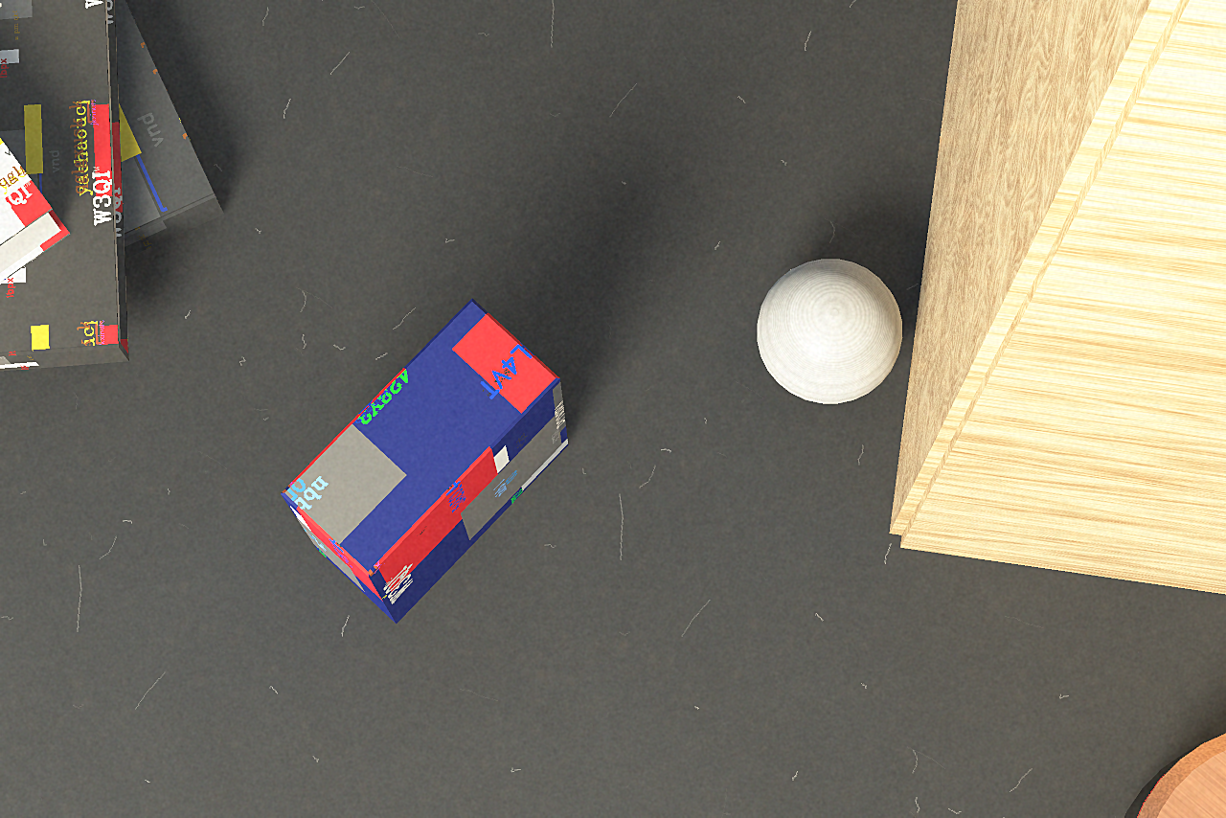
Figure out whether the surface at <398, 17> or the box at <432, 461> is nearer the camera.
the box at <432, 461>

Work out how far the ball at <829, 330> is from the camera's viewpoint. (Unit: cm)
approximately 75.0 cm

Which lies at the greater depth: the surface at <1225, 113> or the surface at <485, 789>?
the surface at <485, 789>

Which is at a greater distance from the camera, the surface at <1046, 451> or the surface at <111, 738>?
the surface at <111, 738>

